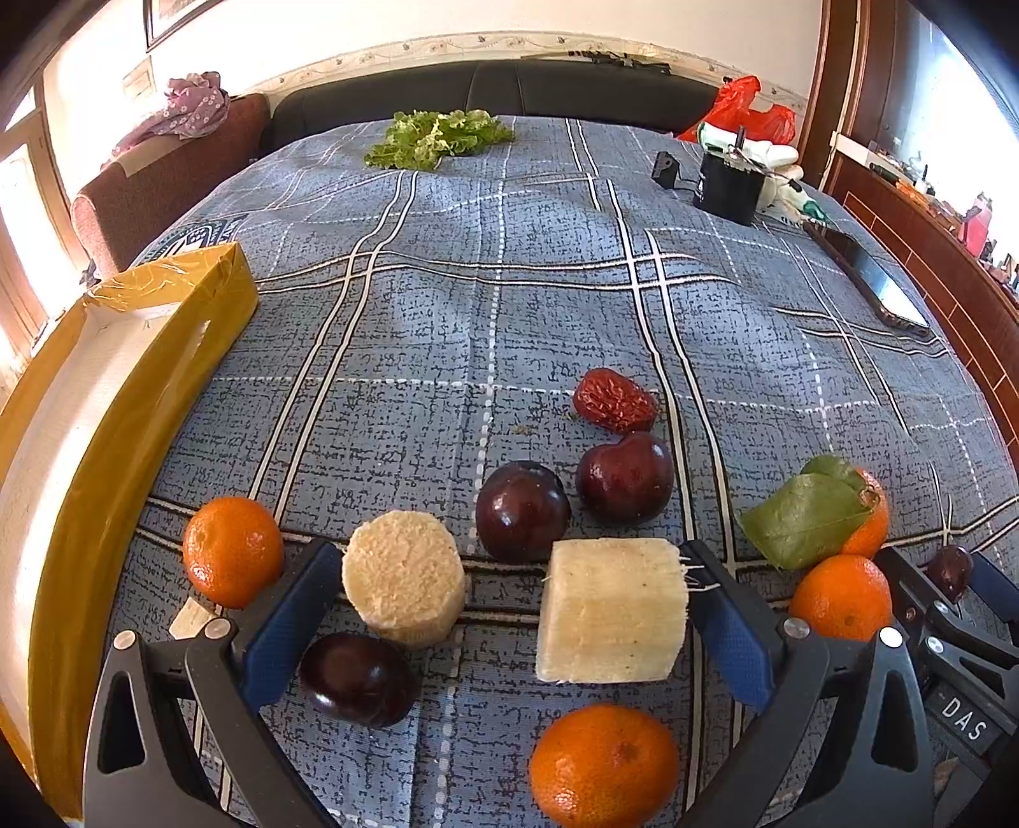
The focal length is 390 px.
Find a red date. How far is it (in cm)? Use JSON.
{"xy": [613, 400], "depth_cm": 12.8}
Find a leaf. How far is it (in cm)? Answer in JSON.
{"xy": [804, 519], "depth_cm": 9.2}
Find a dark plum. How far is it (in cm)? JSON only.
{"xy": [356, 679], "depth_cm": 7.1}
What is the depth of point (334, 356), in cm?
15.7
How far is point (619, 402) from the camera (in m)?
0.127
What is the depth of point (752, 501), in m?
0.117
